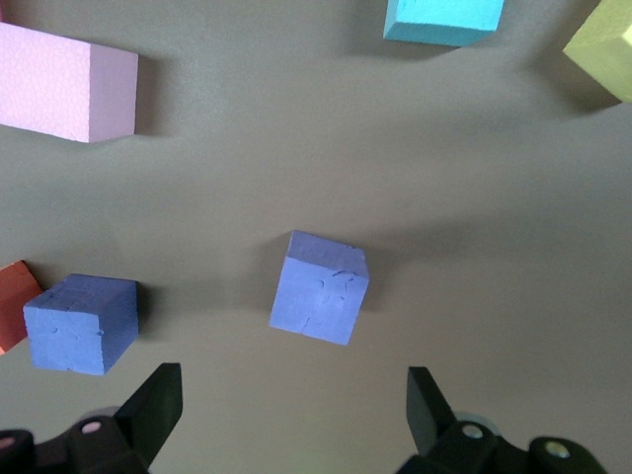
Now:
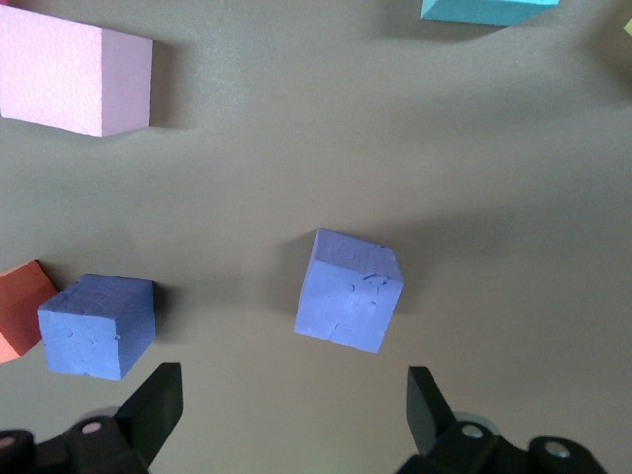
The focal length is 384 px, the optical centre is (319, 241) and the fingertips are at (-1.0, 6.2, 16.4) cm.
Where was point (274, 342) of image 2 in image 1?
[251, 338]
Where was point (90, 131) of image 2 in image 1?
[78, 137]
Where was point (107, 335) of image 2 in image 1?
[90, 330]
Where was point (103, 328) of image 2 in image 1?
[87, 324]
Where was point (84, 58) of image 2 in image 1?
[73, 71]
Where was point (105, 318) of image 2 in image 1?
[89, 314]
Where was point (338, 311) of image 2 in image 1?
[309, 305]
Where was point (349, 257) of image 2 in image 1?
[320, 255]
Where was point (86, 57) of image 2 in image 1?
[75, 70]
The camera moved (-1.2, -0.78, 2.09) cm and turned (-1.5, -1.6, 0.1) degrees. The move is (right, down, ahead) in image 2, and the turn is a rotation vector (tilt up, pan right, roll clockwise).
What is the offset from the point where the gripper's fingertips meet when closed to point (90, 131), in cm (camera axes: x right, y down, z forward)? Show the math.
In image 1: (78, 137)
Lens distortion: small
With the camera's turn undone = (78, 137) rotated by (1.5, 1.6, -0.1) degrees = (91, 128)
Disparity in y = 128 - 131 = -3 px, too small to triangulate
Depth by eye ~ 22.3 cm
Right of the camera = (x - centre x) * depth / focal length = (90 - 319) * 22.3 / 384 = -13.3 cm
Down from the camera = (y - centre y) * depth / focal length = (131 - 241) * 22.3 / 384 = -6.4 cm
Offset = (right, down, depth) - fingertips = (-13.3, -6.4, 22.3) - (-1.0, 6.2, 16.4) = (-12.3, -12.6, 5.9) cm
Between the fingers? no
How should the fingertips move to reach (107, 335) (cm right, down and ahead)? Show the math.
In image 1: (90, 330)
Lens distortion: small
With the camera's turn undone = (90, 330) rotated by (1.5, 1.6, -0.1) degrees = (106, 319)
Disparity in y = 319 - 335 = -16 px
Pixels from centre = 319 - 241 = 78 px
Depth = (focal length * move down - pixels from centre * move ahead) / disparity = (384 * (-0.78) - 78 * 2.09) / (-16) = (-299.52 - 163.02) / (-16) = -462.54 / (-16) = 28.9 cm
Right of the camera ~ -16.1 cm
Down from the camera ~ 7.2 cm
Offset = (right, down, depth) - fingertips = (-16.1, 7.2, 28.9) - (-1.0, 6.2, 16.4) = (-15.1, 1.0, 12.5) cm
Between the fingers? no
